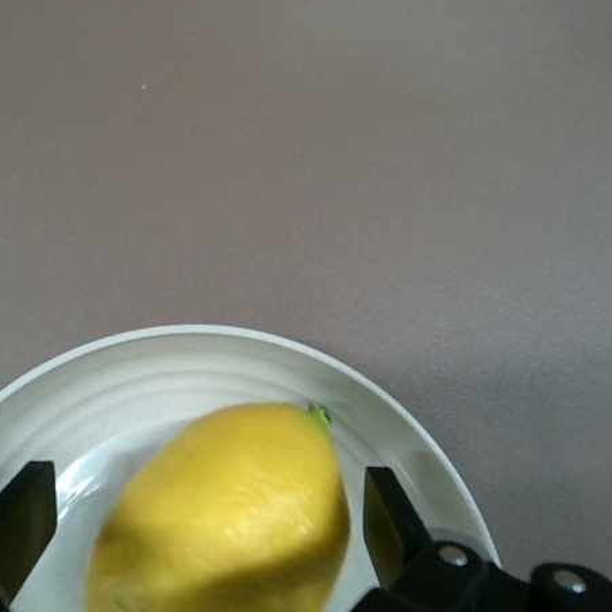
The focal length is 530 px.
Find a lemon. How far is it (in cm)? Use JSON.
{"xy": [231, 523], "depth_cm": 12.2}
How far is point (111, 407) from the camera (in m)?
0.179
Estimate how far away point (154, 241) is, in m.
0.207
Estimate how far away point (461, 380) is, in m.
0.202
